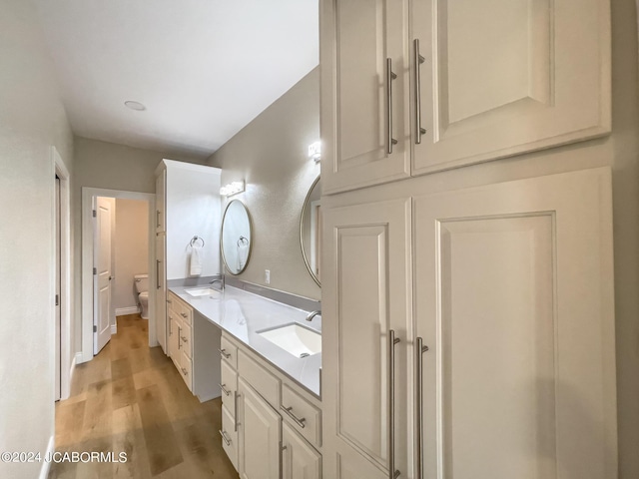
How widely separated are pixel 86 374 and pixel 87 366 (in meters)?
0.22

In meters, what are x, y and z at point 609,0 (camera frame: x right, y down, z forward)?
(0.42, -0.35, 0.40)

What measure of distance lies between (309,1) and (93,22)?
1233 millimetres

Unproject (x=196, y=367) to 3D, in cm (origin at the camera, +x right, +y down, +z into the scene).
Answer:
(-109, 114, 241)

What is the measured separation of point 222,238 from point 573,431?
3.52 m

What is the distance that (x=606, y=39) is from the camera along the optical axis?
40 centimetres

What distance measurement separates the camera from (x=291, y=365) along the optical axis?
3.71 ft

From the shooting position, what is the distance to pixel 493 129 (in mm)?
509

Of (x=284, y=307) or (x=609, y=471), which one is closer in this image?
(x=609, y=471)

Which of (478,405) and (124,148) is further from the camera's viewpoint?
(124,148)

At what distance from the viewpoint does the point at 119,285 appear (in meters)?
5.21

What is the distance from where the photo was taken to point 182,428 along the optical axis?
6.81ft

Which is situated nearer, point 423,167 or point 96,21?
point 423,167

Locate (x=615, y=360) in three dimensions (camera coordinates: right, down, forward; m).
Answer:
(0.43, 0.18, 0.39)

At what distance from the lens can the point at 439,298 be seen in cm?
60

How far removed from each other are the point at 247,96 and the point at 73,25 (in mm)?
1120

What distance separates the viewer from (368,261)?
2.42 ft

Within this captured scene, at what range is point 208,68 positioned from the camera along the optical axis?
1950mm

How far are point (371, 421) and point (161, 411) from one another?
2333 millimetres

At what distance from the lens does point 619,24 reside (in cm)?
39

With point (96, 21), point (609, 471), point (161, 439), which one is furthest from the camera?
point (161, 439)

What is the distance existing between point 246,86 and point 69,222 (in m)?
2.25

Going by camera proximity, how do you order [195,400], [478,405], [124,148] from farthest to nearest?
[124,148] > [195,400] > [478,405]
